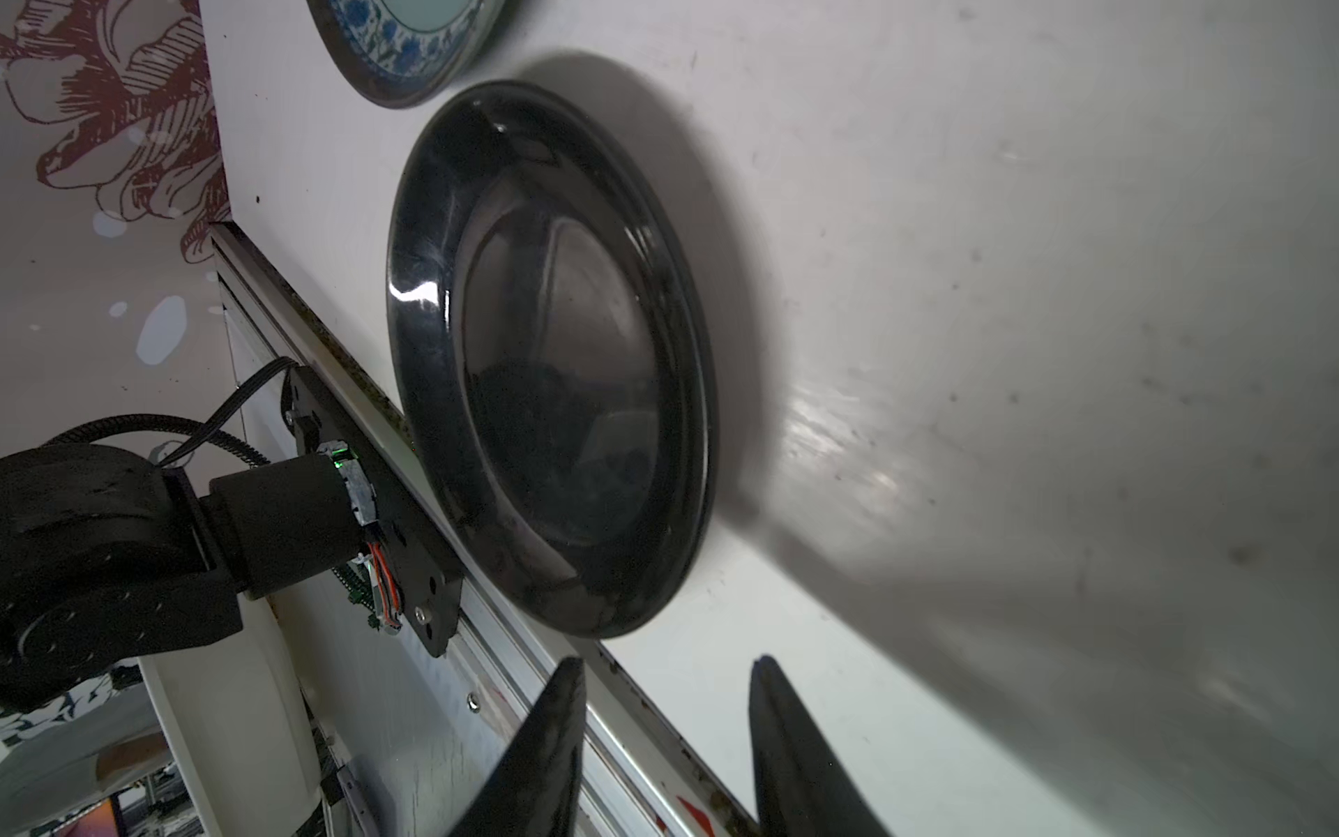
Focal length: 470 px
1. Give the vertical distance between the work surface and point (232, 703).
7.1 cm
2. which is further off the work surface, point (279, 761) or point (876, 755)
Point (279, 761)
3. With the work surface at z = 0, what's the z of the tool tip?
3.4 cm
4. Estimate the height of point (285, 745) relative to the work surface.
4.6 cm
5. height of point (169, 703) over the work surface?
10.4 cm
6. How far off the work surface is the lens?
9.3 cm
